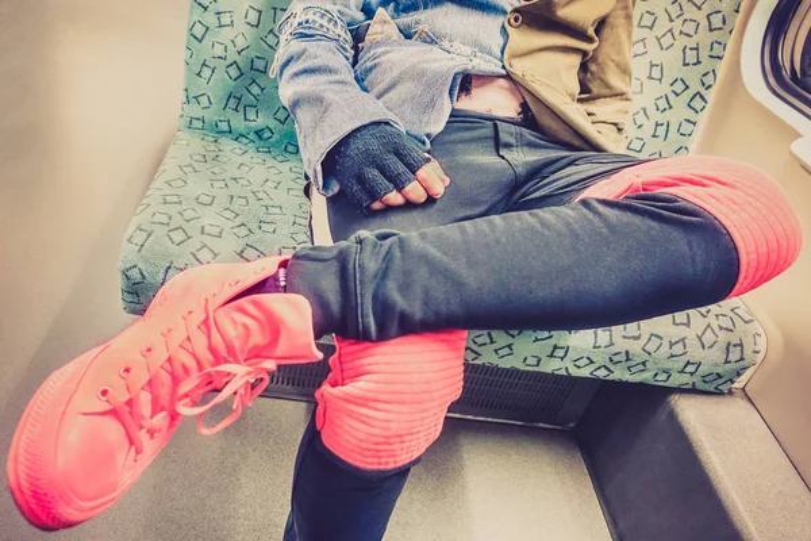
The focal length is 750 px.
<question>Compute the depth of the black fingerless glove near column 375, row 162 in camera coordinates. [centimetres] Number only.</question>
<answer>74.1</answer>
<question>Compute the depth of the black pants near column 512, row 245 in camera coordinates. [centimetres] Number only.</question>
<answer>63.2</answer>
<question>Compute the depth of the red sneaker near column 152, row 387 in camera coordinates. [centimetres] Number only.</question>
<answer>62.8</answer>
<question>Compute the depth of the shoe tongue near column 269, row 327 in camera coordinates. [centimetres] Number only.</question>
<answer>63.4</answer>
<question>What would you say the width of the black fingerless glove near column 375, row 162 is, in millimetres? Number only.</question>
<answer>98</answer>
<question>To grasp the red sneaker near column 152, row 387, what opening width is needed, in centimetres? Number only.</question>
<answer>10.5</answer>
